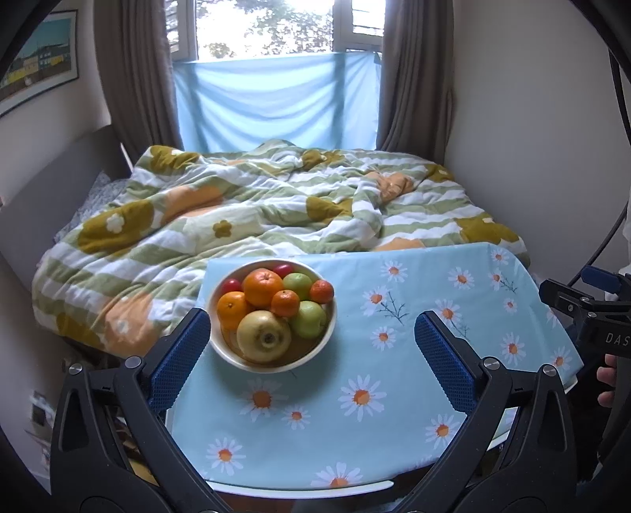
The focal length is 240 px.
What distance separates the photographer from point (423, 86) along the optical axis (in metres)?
1.138

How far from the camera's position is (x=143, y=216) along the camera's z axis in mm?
727

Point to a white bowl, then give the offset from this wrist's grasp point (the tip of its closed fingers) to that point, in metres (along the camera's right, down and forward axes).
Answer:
(221, 343), offset (-0.131, 0.112, 0.179)

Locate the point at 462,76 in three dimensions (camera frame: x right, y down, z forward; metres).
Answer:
(0.842, -0.928, 0.944)

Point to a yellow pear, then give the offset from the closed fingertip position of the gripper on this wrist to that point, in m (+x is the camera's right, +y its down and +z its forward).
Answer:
[263,336], offset (-0.060, 0.080, 0.144)

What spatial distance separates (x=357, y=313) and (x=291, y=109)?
1382 mm

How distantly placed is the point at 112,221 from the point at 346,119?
1.422 m

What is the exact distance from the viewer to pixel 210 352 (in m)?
0.316

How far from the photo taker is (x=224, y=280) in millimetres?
378

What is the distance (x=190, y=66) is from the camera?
3.512 ft

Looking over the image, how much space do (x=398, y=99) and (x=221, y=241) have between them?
1.246 metres

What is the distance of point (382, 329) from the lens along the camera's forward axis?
0.348 meters

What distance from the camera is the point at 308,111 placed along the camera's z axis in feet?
4.540

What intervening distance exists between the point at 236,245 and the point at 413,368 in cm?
62.8

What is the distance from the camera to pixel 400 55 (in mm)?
1005

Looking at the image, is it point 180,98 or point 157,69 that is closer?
point 157,69

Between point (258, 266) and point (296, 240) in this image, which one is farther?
point (296, 240)

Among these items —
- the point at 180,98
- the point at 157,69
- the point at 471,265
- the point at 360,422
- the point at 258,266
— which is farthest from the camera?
the point at 180,98

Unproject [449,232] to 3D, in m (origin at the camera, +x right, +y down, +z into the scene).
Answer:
(0.450, -0.029, 0.712)
